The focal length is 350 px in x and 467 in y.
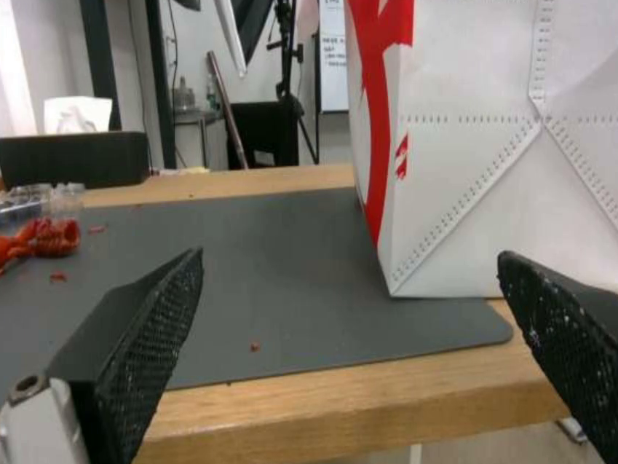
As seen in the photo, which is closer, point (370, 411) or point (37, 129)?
point (370, 411)

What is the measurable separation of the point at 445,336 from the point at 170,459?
0.154m

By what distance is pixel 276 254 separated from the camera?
12.83 inches

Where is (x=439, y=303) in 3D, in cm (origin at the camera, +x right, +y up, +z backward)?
(9.0, -3.7, -24.3)

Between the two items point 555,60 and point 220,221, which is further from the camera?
point 220,221

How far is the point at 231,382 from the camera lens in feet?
0.596

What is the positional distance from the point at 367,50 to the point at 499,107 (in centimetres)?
10.2

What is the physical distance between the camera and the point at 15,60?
2.437 ft

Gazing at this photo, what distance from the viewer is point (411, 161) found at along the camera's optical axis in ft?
0.751

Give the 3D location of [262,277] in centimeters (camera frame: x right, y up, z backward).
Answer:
(-3.7, -2.7, -28.4)

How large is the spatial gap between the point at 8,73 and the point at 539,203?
0.927 metres

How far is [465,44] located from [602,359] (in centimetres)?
17.6

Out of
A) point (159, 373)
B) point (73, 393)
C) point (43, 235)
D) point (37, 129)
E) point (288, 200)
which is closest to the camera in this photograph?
point (73, 393)

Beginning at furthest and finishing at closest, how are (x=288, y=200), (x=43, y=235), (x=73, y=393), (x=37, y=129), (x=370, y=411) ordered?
(x=37, y=129), (x=288, y=200), (x=43, y=235), (x=370, y=411), (x=73, y=393)

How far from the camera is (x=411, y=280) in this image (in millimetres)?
245

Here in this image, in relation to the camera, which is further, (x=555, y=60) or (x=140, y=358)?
(x=555, y=60)

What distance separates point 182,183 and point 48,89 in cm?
49.5

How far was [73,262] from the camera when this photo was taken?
328 millimetres

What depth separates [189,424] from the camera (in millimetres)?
159

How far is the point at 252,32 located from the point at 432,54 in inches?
55.23

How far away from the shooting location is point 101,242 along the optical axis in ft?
1.218

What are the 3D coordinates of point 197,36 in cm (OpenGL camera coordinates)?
(-80.9, 106.6, -262.5)

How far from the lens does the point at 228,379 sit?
18.3cm
